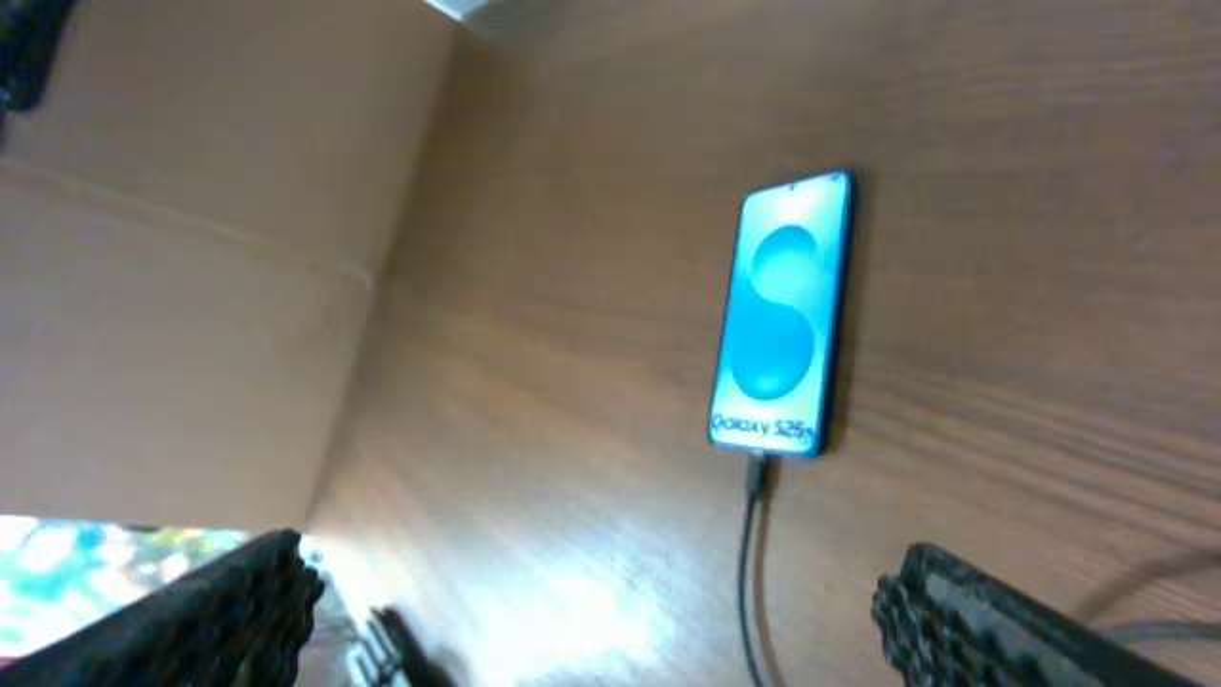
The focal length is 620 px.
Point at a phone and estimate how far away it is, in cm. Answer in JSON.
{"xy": [769, 413], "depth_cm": 33.8}
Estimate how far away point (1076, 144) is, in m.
0.26
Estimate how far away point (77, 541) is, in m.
1.97
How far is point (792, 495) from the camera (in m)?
0.33
